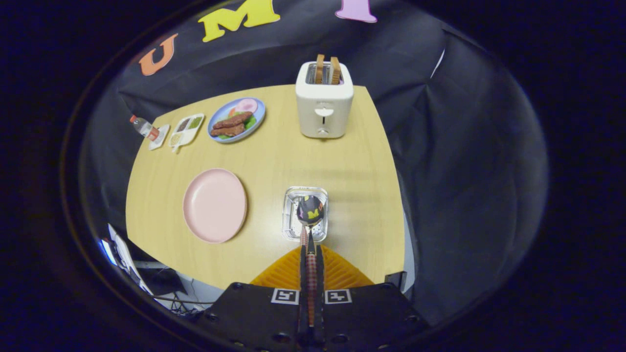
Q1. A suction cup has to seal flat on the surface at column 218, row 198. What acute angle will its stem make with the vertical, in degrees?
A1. ~1°.

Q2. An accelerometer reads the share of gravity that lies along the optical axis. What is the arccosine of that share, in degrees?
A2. ~21°.

